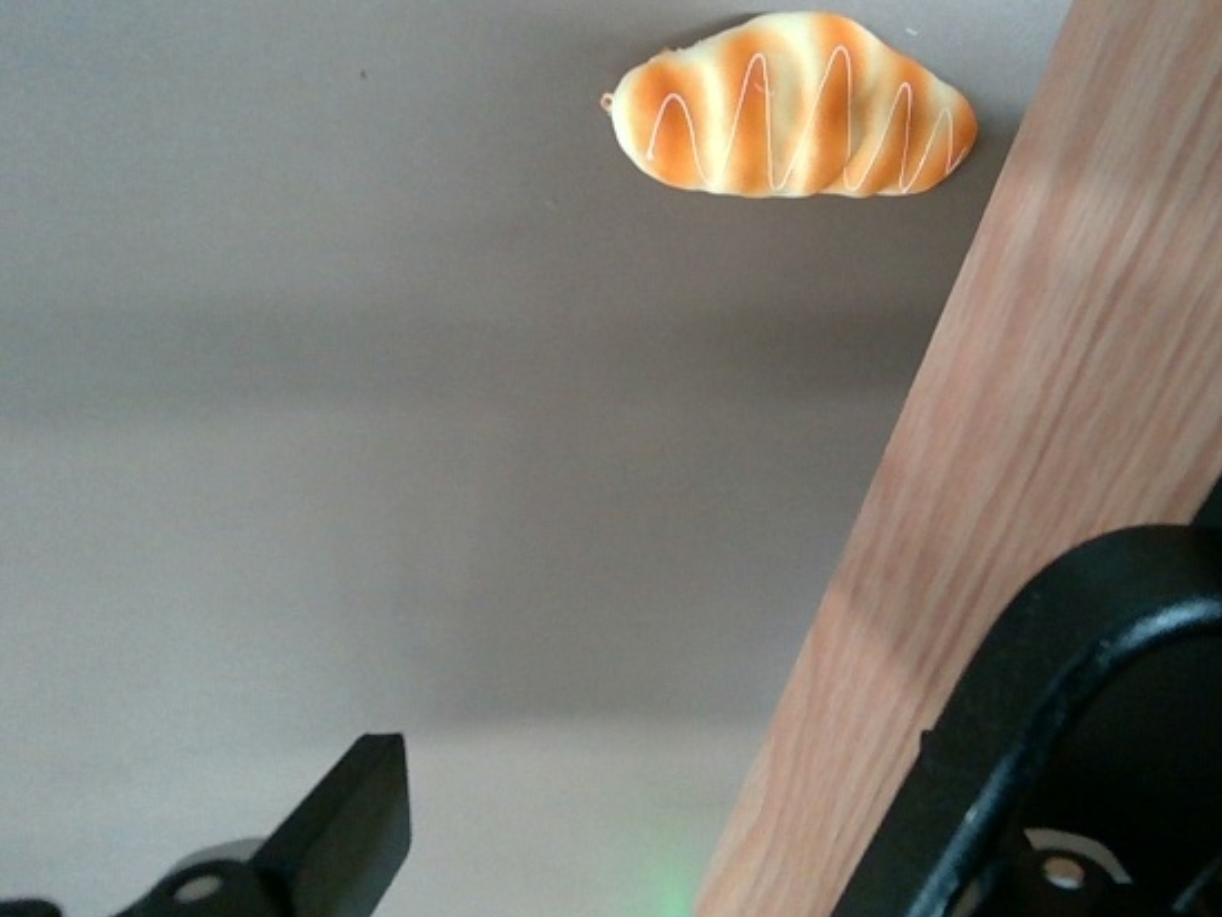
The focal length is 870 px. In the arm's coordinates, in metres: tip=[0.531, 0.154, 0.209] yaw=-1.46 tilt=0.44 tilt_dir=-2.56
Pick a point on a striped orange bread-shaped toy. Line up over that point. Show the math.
Striped orange bread-shaped toy: pixel (793, 101)
Where the gripper would land: (572, 285)
Error right in the image ≈ 0.077 m
Error up in the image ≈ 0.072 m
Image right, in the arm's axes = (cos(yaw), sin(yaw)) = (cos(-1.46), sin(-1.46)) = (0.111, -0.994)
Image up, in the arm's axes = (-sin(yaw), cos(yaw)) = (0.994, 0.111)
Move = error right · image right + error up · image up = 0.077 · (0.111, -0.994) + 0.072 · (0.994, 0.111) = (0.080, -0.069) m
New position = tip + move = (0.531, 0.154) + (0.080, -0.069) = (0.611, 0.085) m
Length of the move = √(0.080² + (-0.069)²) = 0.106 m
Lined up to begin with (within 0.02 m)? 0.106 ≥ 0.02, so no
